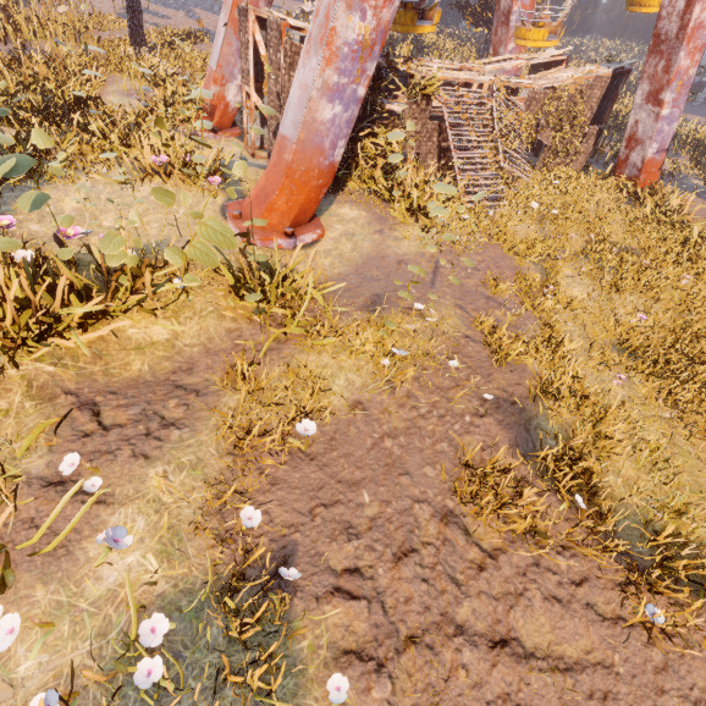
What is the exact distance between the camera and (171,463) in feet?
15.2

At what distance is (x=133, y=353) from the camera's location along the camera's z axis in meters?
6.47

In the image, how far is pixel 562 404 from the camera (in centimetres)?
654

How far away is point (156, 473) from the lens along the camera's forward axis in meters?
4.51

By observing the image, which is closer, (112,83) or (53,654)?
(53,654)

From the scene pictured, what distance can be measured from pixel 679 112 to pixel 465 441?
619 inches

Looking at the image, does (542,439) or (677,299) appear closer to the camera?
(542,439)

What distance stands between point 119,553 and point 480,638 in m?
3.76

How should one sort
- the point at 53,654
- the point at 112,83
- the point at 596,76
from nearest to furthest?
the point at 53,654 < the point at 596,76 < the point at 112,83

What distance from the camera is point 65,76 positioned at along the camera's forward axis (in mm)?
13868

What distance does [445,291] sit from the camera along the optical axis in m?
9.07

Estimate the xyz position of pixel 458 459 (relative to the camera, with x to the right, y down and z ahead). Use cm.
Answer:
(149, 151, 559)

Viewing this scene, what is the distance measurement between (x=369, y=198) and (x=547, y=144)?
28.8 ft

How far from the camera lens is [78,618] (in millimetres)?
3453

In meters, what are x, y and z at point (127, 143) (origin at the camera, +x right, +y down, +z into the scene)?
(-6.77, -6.29, 11.51)

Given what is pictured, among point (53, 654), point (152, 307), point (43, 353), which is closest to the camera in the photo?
point (53, 654)

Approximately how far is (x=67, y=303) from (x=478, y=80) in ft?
43.7

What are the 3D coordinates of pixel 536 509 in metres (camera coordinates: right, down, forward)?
(2.31, 1.98, 5.01)

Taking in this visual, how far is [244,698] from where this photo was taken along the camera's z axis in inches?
124

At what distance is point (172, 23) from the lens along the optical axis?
24.3m

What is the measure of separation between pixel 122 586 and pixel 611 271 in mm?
13063

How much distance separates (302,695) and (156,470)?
2.69m
